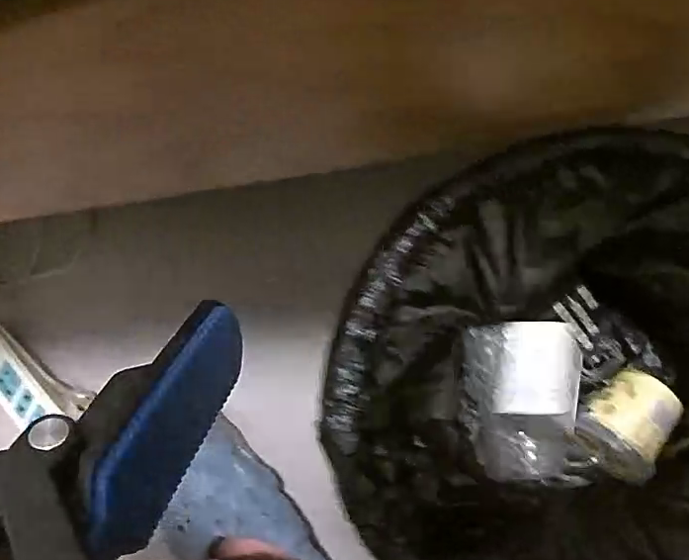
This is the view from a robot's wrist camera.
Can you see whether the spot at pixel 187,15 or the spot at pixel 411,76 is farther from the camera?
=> Comparing the spot at pixel 187,15 with the spot at pixel 411,76, the object at greater depth is the spot at pixel 411,76.
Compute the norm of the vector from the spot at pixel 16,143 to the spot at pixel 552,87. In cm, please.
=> The distance of the spot at pixel 16,143 from the spot at pixel 552,87 is about 25 cm.
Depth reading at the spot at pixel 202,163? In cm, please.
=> The depth of the spot at pixel 202,163 is 29 cm.
